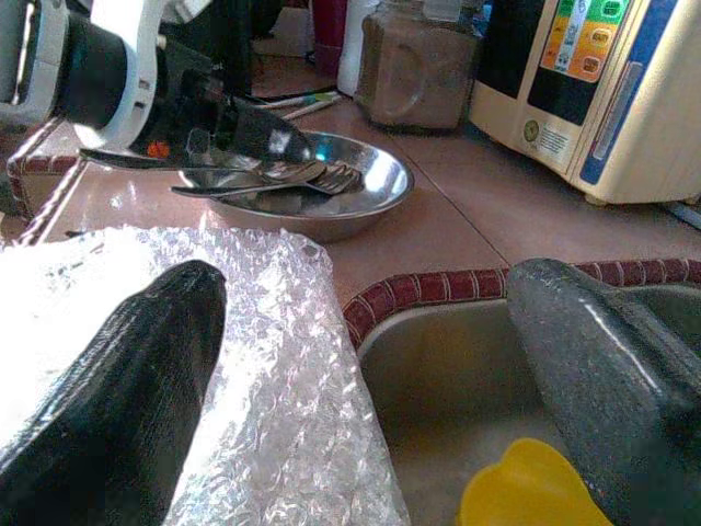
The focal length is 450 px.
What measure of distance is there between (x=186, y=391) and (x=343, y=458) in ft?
0.242

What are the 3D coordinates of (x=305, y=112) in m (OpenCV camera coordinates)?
(-0.051, -0.169, 0.515)

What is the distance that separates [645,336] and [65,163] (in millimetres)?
417

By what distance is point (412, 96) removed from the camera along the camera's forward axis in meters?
0.467

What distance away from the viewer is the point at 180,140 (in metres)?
0.230

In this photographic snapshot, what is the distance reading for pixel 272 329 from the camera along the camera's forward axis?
0.559ft

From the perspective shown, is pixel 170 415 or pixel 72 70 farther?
pixel 72 70

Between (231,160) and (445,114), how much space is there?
29.7 cm

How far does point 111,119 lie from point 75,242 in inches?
2.31

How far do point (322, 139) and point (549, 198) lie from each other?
7.99 inches

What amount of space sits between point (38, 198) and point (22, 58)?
23.5cm

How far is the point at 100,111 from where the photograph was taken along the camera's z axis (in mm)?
197

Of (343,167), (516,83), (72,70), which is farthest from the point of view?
(516,83)

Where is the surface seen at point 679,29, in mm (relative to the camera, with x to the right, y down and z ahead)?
(210, -144, 277)

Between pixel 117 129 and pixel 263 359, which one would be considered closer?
pixel 263 359

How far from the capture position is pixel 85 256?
0.193 metres

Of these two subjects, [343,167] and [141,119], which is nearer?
[141,119]

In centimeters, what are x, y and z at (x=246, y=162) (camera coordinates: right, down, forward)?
(-6.4, -6.0, 27.9)

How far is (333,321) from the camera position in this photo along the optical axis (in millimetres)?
180

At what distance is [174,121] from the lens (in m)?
0.223

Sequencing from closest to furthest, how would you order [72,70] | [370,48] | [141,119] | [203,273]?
[203,273] < [72,70] < [141,119] < [370,48]

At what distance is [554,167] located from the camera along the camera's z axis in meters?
0.375

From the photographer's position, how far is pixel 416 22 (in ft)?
1.428
